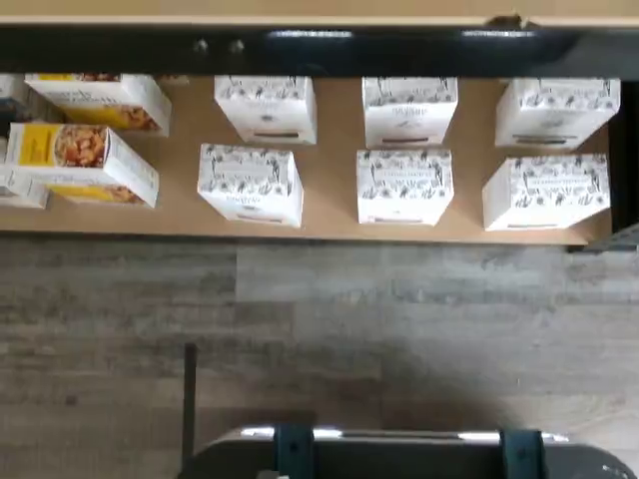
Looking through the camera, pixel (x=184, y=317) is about 40.5 inches away.
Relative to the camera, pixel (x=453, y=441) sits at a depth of 24.6 inches.
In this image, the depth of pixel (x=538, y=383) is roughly 38.5 inches.
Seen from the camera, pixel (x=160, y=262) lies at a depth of 41.3 inches.
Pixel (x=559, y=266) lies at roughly 39.5 inches from the camera.
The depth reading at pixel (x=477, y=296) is 39.5 inches.
